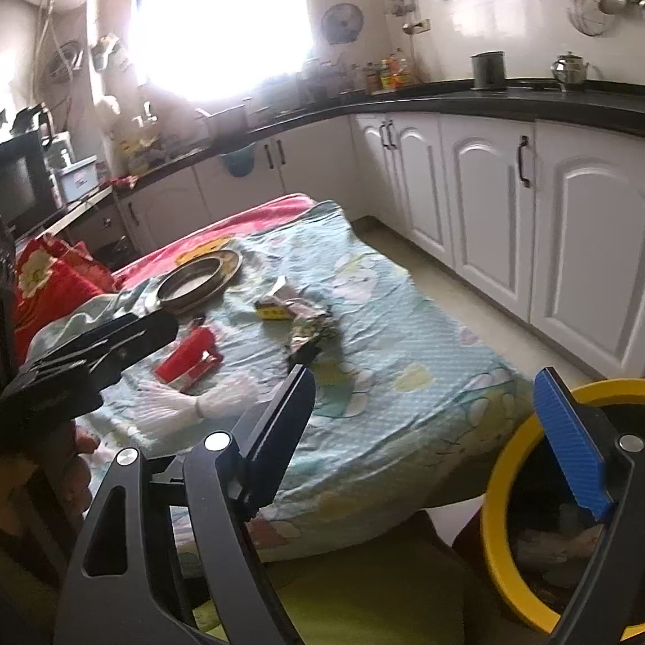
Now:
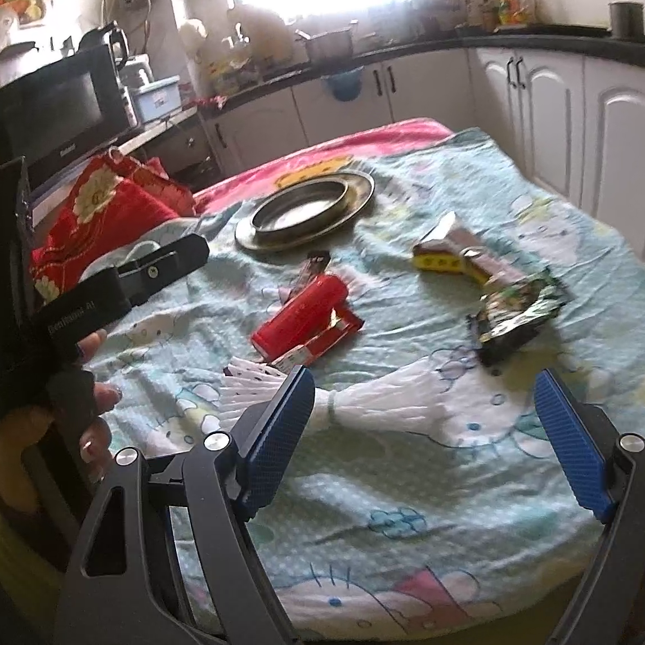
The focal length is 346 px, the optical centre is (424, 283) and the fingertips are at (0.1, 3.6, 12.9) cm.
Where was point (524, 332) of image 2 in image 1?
[310, 350]
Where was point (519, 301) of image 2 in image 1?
[309, 330]
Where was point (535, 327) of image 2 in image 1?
[315, 345]
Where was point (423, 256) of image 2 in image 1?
[261, 310]
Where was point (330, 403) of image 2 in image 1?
[196, 402]
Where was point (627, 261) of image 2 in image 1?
[408, 292]
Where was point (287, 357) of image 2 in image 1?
[175, 381]
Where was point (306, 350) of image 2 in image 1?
[187, 376]
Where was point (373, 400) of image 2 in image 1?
[217, 396]
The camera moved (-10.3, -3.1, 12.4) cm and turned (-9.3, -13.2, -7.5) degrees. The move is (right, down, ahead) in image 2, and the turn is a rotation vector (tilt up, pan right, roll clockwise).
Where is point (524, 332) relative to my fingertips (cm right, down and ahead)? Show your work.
Match in image 1: (310, 350)
Lens distortion: too large to triangulate
Depth: about 21.2 cm
Right of the camera: about 6.4 cm
Down from the camera: about 3.1 cm
Offset = (right, down, depth) - fingertips = (6.4, 3.1, 21.2) - (0.1, 3.6, 12.9) = (6.3, -0.5, 8.3) cm
Between the fingers? no
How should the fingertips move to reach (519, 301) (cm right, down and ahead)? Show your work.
Match in image 1: (309, 330)
Lens distortion: too large to triangulate
Depth: about 22.9 cm
Right of the camera = (x - centre x) * depth / focal length = (519 - 424) * 22.9 / 346 = 6.3 cm
Down from the camera = (y - centre y) * depth / focal length = (301 - 283) * 22.9 / 346 = 1.2 cm
Offset = (right, down, depth) - fingertips = (6.3, 1.2, 22.9) - (0.1, 3.6, 12.9) = (6.2, -2.4, 10.0) cm
Between the fingers? no
